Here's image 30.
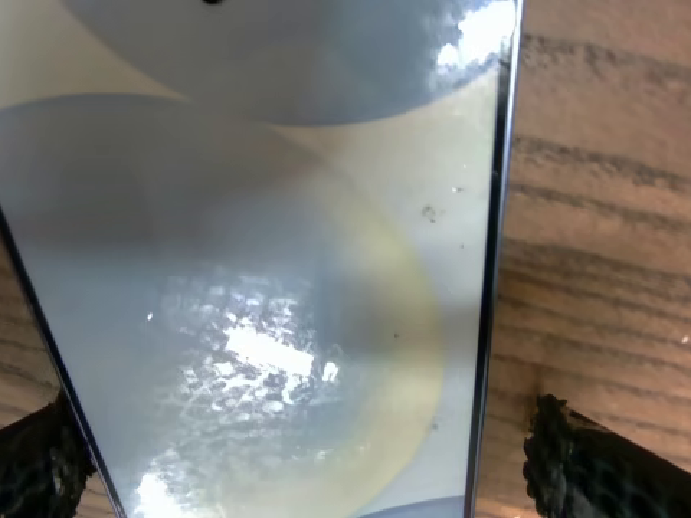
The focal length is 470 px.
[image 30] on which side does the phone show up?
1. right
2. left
2
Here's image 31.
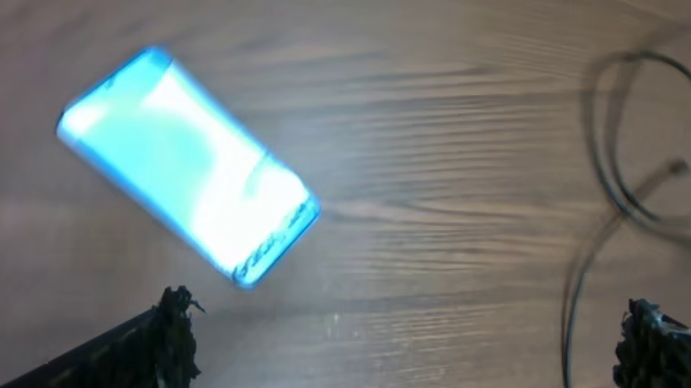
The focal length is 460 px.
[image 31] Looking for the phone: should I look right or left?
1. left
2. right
1
